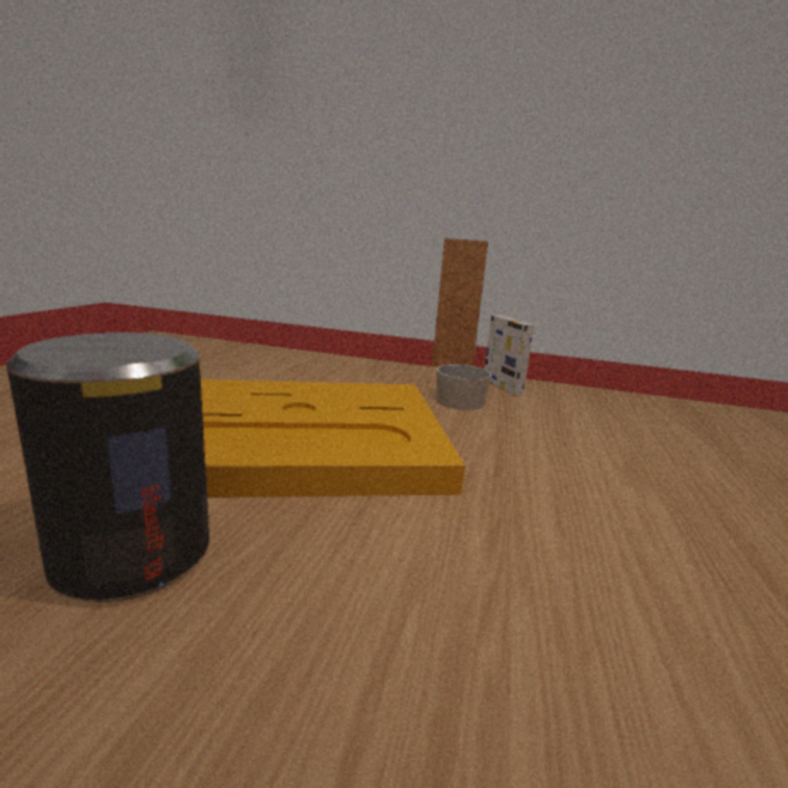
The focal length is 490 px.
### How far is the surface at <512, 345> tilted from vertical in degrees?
0

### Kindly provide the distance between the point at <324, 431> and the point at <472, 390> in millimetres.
180

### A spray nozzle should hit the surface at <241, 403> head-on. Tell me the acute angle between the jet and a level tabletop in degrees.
90

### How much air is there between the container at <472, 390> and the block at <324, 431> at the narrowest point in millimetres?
27

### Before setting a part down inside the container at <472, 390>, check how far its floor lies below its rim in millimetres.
31

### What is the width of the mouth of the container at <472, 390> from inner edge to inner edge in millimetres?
55

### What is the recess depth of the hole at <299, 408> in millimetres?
4

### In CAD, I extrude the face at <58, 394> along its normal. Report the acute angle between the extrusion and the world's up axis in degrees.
90

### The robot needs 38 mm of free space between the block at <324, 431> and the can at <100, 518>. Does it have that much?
no

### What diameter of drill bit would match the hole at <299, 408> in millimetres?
28

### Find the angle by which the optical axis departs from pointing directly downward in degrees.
72

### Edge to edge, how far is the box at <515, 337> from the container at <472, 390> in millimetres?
45

